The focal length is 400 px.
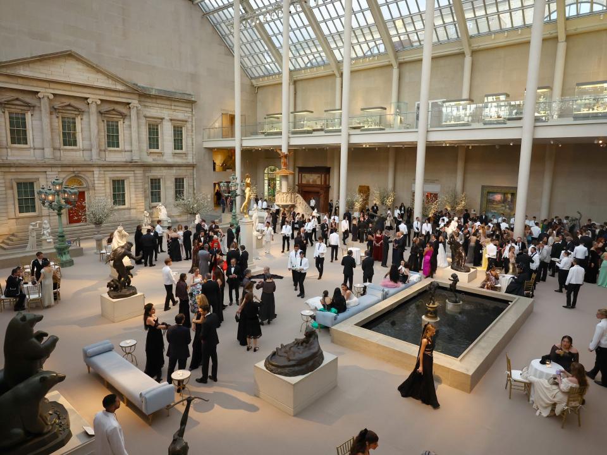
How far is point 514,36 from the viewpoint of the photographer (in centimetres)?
2278

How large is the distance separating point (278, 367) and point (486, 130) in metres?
15.9

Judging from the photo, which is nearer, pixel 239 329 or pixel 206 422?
pixel 206 422

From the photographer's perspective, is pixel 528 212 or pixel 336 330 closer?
pixel 336 330

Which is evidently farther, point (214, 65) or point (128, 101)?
point (214, 65)

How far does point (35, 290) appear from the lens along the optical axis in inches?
429

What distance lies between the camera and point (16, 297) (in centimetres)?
1058

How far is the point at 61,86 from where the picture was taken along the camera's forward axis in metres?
21.7

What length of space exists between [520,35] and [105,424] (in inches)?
1044

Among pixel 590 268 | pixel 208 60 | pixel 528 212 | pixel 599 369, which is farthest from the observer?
pixel 208 60

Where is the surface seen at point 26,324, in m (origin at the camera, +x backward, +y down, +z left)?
(-4.05, 0.98, 2.79)

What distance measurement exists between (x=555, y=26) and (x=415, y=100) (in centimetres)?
850

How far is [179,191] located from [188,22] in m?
12.4

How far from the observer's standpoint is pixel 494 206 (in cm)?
2434

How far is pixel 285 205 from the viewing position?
84.6 ft

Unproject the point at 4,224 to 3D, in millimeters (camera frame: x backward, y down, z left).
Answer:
(-20578, -146, 15312)

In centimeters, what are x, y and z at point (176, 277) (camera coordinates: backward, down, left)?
(-1310, 162, 415)

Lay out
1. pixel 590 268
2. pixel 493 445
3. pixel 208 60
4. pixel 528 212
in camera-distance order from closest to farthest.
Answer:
pixel 493 445, pixel 590 268, pixel 528 212, pixel 208 60

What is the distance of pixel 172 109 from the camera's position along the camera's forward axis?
28125 mm

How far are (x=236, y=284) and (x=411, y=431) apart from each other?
6431 millimetres

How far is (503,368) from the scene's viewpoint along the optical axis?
8.00 metres

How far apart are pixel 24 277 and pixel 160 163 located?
16.9m

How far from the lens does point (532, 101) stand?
53.9 ft
